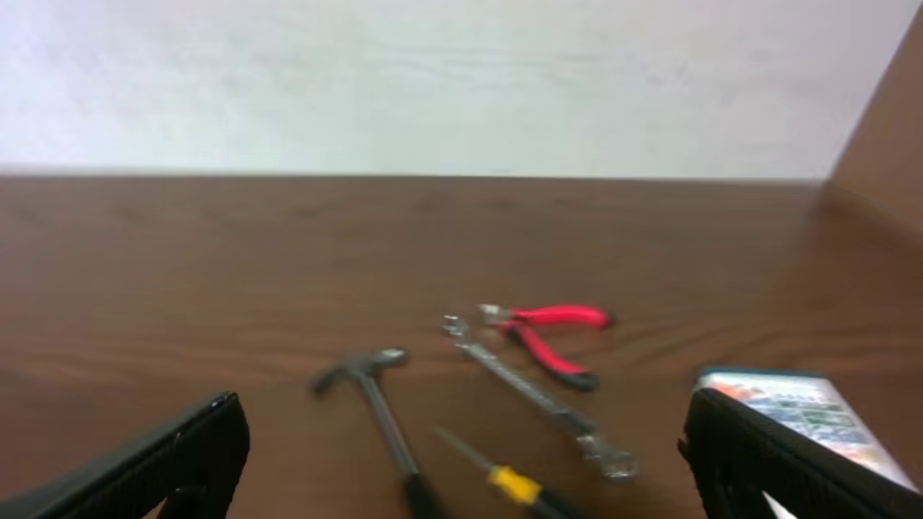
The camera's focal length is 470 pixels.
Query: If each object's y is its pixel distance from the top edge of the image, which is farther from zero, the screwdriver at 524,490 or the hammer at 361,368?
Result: the screwdriver
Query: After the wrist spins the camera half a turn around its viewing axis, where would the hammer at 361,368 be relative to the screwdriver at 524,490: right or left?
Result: right
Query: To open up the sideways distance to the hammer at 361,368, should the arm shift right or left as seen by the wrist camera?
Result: right
